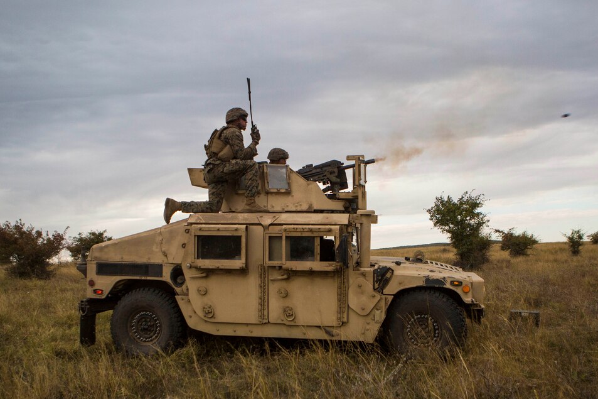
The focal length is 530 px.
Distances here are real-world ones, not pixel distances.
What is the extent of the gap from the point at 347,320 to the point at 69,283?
10828 mm

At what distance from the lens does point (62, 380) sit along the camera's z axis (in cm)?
554

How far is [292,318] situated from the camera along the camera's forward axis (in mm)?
6299

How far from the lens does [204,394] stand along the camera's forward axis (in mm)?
4904

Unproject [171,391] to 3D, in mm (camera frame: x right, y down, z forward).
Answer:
(-1264, 1908, 5314)

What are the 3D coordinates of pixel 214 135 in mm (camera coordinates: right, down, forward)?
(-1093, -832, 7006)

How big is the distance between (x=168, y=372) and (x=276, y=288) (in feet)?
4.95

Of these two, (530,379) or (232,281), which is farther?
(232,281)

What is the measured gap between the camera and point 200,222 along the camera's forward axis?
659 cm

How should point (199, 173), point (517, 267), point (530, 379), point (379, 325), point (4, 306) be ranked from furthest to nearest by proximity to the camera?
point (517, 267)
point (4, 306)
point (199, 173)
point (379, 325)
point (530, 379)

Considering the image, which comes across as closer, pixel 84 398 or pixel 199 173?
pixel 84 398

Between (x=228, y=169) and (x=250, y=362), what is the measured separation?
7.71 feet

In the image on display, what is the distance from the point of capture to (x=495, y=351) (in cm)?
577

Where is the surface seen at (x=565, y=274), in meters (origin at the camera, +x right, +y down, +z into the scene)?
(6.83, 1.93, 13.51)

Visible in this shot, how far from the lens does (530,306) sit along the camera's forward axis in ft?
31.2

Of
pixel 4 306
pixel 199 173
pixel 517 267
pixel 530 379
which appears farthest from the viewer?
pixel 517 267

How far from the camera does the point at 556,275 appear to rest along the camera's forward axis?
13.5 metres

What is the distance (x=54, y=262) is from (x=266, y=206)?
15.5m

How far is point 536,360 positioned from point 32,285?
12.7 m

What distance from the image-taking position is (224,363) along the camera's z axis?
6.22 metres

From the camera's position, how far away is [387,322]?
6335 mm

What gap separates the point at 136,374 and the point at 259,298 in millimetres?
1577

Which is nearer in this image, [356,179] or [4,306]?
[356,179]
